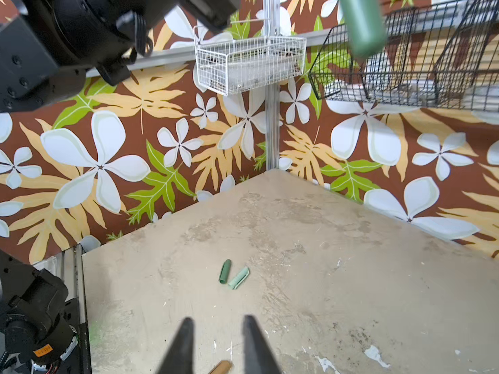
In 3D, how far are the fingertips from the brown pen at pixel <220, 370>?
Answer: 310 millimeters
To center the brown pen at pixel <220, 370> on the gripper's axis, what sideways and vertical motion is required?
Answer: 9 millimeters right / 279 millimeters down
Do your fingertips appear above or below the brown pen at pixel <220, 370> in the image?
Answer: above
